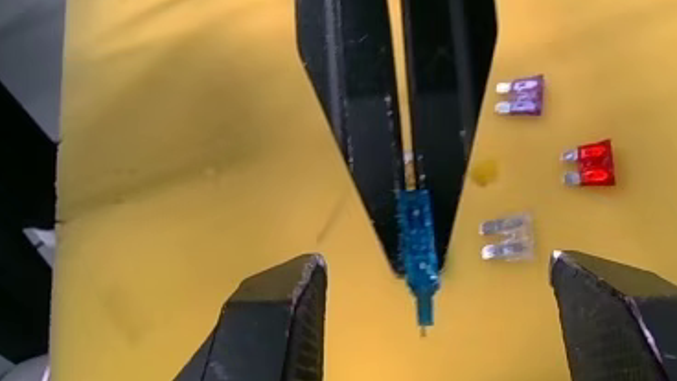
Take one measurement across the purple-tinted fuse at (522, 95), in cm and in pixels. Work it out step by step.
Physical span ≈ 1.8 cm
Endpoints: (497, 95), (543, 95)
Span in the image = 543 − 497 = 46 px
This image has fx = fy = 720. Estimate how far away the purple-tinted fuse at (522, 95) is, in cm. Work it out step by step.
Depth = focal length × physical span ÷ span in the image = 720 × 1.8 ÷ 46 = 28.2 cm
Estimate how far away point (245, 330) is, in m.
0.075
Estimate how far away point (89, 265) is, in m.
0.294
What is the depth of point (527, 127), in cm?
28.4
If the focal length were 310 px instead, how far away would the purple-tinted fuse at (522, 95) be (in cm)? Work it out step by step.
Depth = focal length × physical span ÷ span in the image = 310 × 1.8 ÷ 46 = 12.1 cm
